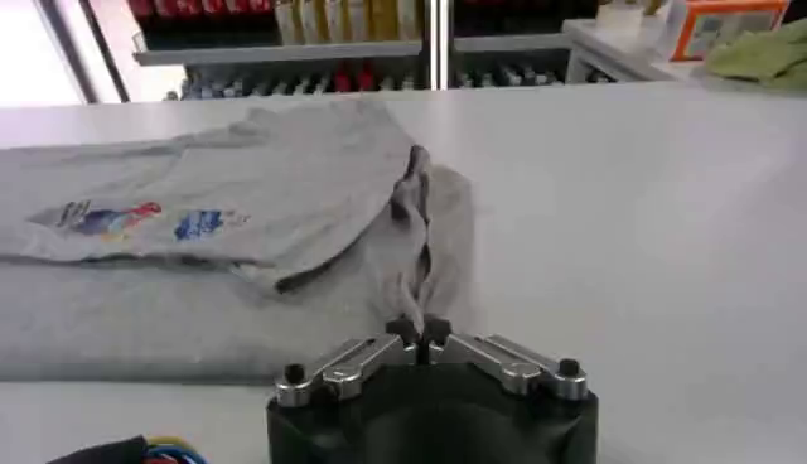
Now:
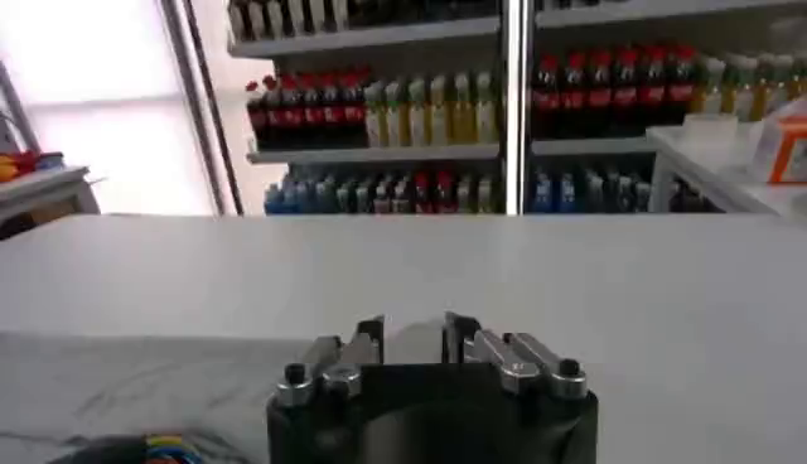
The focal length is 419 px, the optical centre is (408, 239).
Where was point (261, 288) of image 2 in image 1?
[202, 157]
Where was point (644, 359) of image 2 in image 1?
[595, 182]
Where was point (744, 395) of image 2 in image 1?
[675, 197]
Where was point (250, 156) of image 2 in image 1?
[138, 55]
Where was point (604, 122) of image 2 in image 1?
[523, 18]
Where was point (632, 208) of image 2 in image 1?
hidden
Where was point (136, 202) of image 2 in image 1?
out of view
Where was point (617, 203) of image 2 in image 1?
hidden
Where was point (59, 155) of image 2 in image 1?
out of view
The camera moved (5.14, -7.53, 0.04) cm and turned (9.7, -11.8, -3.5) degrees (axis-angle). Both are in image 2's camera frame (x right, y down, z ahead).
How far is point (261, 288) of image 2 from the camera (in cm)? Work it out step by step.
Match in image 1: (202, 157)
Lens distortion: small
With the camera's turn undone = (202, 157) rotated by (-9.7, 11.8, 3.5) degrees = (306, 224)
Disparity in y = 224 - 288 = -64 px
Pixels from centre = 224 - 239 = -15 px
Depth = (focal length * move down - pixels from centre * move ahead) / disparity = (419 * (-7.53) - (-15) * 0.04) / (-64) = (-3155.07 - (-0.6)) / (-64) = -3154.47 / (-64) = 49.3 cm
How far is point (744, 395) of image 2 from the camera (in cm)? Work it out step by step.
Match in image 1: (675, 197)
Lens distortion: small
With the camera's turn undone = (675, 197) rotated by (-9.7, 11.8, 3.5) degrees = (817, 290)
Disparity in y = 290 - 395 = -105 px
Pixels from centre = 290 - 239 = 51 px
Depth = (focal length * move down - pixels from centre * move ahead) / disparity = (419 * (-7.53) - 51 * 0.04) / (-105) = (-3155.07 - 2.04) / (-105) = -3157.11 / (-105) = 30.1 cm
